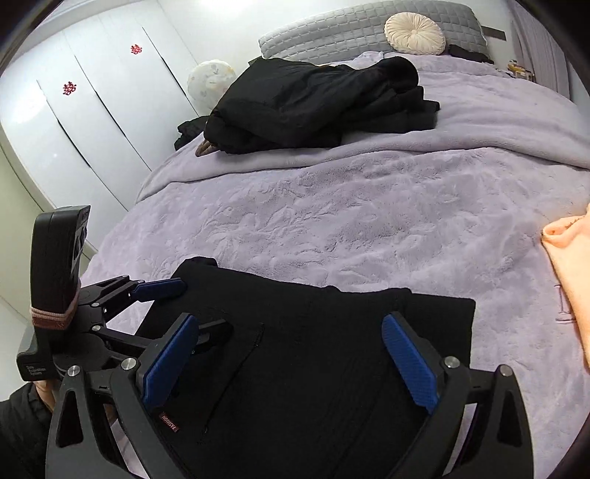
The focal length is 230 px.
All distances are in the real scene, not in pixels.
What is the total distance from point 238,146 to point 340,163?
0.759 feet

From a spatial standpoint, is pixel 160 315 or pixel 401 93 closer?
pixel 160 315

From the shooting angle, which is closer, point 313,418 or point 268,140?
point 313,418

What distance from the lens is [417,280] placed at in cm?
15.9

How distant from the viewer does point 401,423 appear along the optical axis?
0.258 feet

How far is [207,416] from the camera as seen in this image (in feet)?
0.365

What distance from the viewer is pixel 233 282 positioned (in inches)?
7.14

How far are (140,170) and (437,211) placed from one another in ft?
6.272

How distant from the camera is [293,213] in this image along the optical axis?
27.5 cm

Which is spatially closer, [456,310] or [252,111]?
[456,310]

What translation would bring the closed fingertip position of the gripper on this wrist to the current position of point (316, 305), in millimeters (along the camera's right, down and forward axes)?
(16, -1, 9)

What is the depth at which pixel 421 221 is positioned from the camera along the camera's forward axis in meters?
0.190

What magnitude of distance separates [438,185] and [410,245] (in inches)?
3.42

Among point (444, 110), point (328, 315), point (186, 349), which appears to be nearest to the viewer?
point (186, 349)

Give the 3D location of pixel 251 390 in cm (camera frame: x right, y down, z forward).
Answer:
(-2.2, 8.4, 11.5)

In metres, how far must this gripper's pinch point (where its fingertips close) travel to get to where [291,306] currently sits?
0.014

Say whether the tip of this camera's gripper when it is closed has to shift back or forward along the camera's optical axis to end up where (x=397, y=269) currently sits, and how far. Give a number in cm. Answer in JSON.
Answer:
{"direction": "forward", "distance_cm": 4.5}

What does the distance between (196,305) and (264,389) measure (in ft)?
0.327

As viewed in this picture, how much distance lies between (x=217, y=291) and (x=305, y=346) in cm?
9.3

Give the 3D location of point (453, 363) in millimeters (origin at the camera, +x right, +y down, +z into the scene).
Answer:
(58, 40, 57)

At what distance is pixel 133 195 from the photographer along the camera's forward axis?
140.9cm

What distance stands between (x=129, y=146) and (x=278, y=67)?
5.286ft

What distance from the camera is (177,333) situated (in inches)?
3.39

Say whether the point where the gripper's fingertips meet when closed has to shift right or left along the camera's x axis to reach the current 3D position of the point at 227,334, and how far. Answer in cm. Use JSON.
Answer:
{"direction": "left", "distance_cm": 4.3}

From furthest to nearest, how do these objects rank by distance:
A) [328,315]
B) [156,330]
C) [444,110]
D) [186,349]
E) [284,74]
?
[284,74] → [444,110] → [156,330] → [328,315] → [186,349]

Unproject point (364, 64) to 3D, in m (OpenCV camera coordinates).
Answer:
(0.423, -1.043, 0.905)

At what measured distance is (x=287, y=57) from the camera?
1.237m
